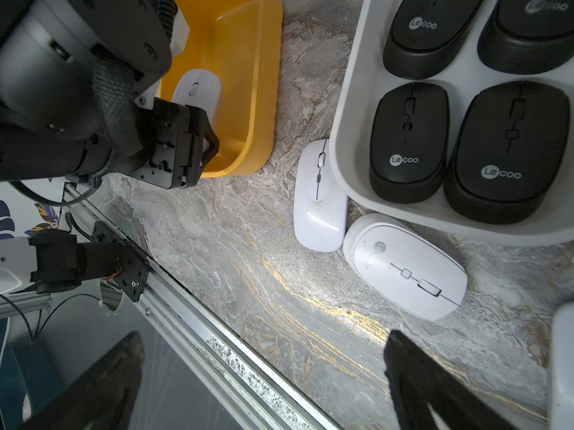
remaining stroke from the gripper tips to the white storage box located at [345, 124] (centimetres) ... 15.2
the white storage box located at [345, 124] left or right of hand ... right
